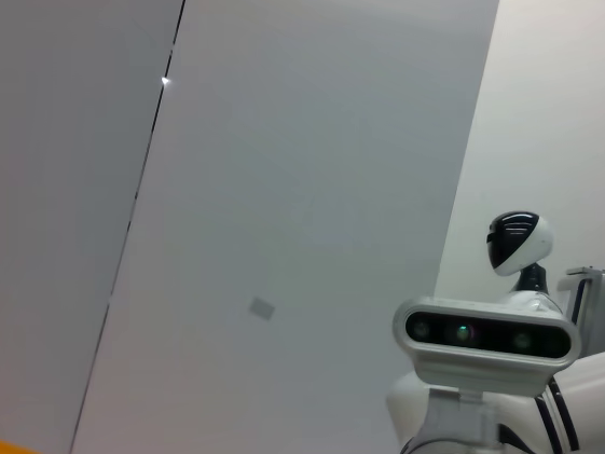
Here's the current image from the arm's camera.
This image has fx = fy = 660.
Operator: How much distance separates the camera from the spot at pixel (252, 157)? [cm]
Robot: The spot at pixel (252, 157) sits about 84.0 cm away.
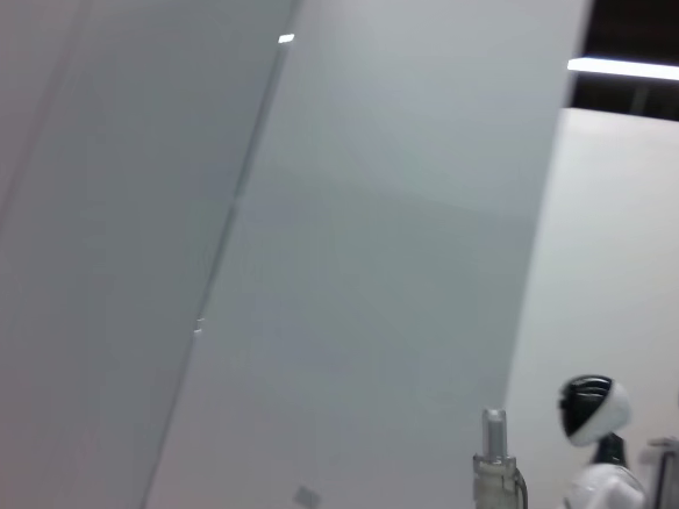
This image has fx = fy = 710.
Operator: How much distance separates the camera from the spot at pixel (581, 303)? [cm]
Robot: The spot at pixel (581, 303) sits about 293.5 cm away.
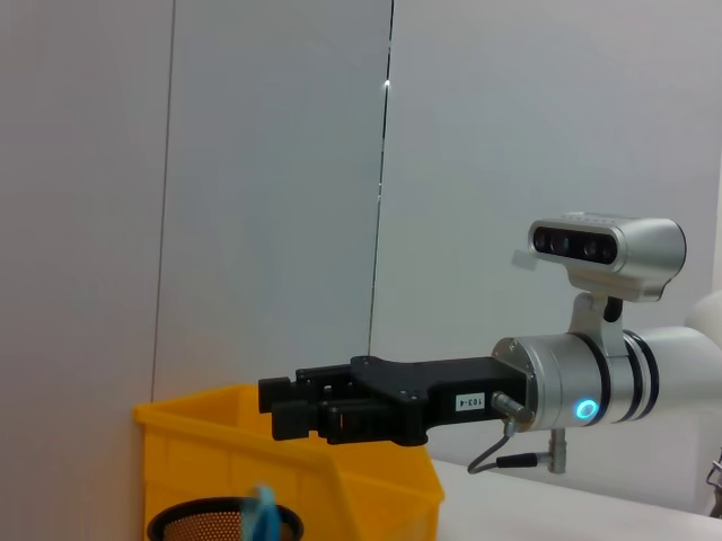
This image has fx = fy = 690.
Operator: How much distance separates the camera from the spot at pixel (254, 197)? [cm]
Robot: The spot at pixel (254, 197) sits about 67.0 cm away.
